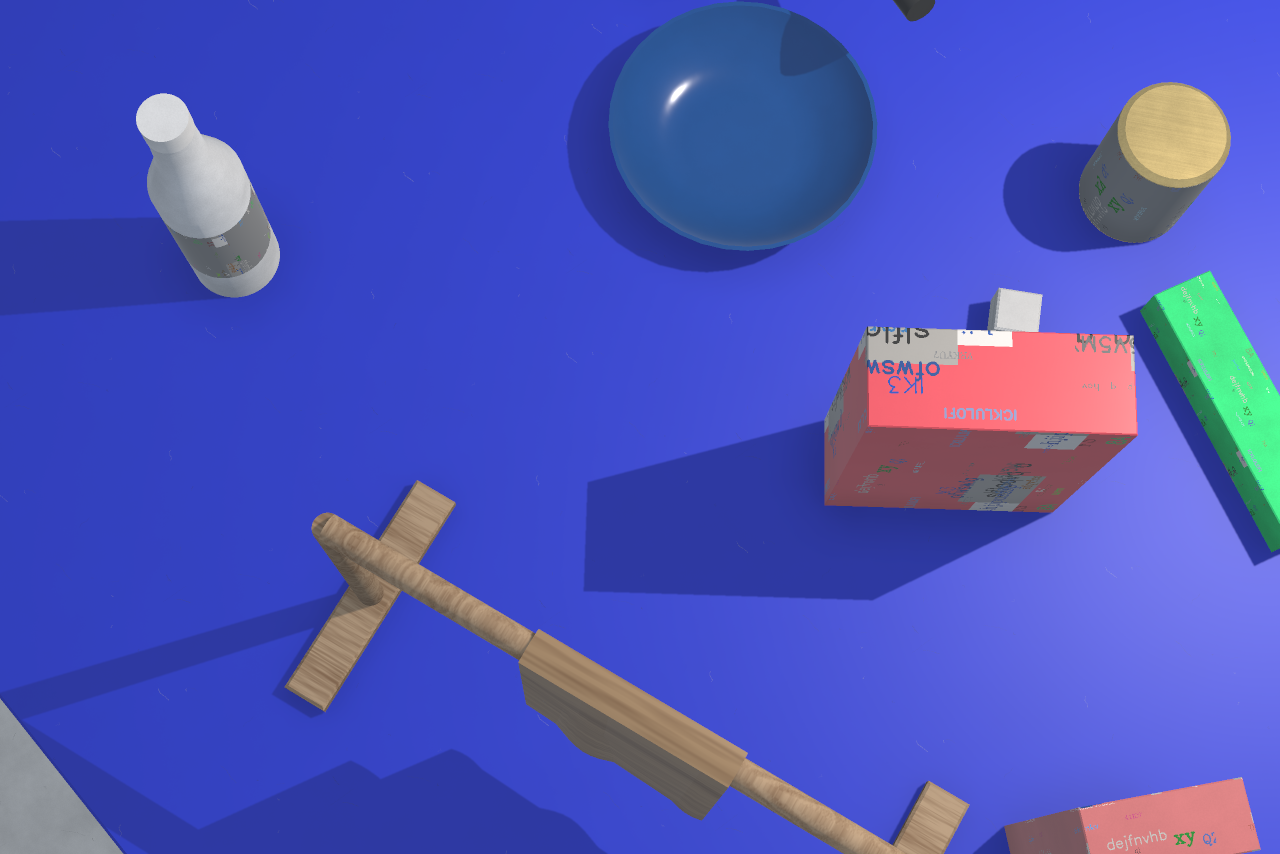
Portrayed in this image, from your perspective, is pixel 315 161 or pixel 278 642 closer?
pixel 278 642

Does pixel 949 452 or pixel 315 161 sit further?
pixel 315 161

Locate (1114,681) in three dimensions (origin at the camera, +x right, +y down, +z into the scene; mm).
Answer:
(312, 167, 1243)

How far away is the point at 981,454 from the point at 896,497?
4.92 inches

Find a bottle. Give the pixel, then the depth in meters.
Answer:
[206, 201], 1.149 meters

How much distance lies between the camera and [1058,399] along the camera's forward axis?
42.29 inches

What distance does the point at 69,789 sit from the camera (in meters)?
2.082

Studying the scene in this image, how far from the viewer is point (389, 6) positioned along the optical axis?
4.445ft

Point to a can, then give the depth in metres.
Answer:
[1154, 162], 1.219 metres

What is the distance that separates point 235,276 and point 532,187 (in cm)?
21.5

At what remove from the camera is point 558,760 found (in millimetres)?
1221

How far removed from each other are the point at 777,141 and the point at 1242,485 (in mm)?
395

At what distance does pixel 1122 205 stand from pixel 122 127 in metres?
0.693

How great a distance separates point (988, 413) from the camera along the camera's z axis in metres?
1.071

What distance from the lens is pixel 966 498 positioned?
1.236m

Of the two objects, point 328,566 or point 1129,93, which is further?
point 1129,93

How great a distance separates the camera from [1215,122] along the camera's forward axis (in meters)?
1.227

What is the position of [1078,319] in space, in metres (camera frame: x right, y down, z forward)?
(0.303, -0.074, 1.307)

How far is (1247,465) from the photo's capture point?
1.246m
